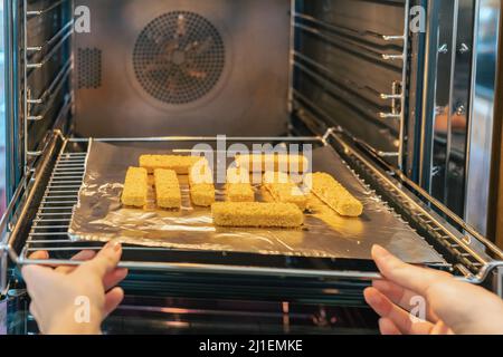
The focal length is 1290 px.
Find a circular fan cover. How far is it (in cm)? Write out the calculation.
Pixel: (179, 57)
Edge pixels: (152, 96), (206, 19)
Apparent size = sqrt((206 - 152)^2 + (96 - 19)^2) = 94 px
Actual size: about 15.1 cm
Distance = focal length * actual size / apparent size = 1290 * 15.1 / 94 = 207.2 cm
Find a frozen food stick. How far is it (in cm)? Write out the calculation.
Pixel: (256, 214)
Edge pixels: (211, 212), (303, 216)
Apparent size = sqrt((303 - 211)^2 + (216 - 212)^2) = 92 px
Actual size: about 11.1 cm
Distance = focal length * actual size / apparent size = 1290 * 11.1 / 92 = 155.6 cm
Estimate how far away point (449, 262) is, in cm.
146.6
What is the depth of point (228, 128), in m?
2.119
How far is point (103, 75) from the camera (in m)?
2.072
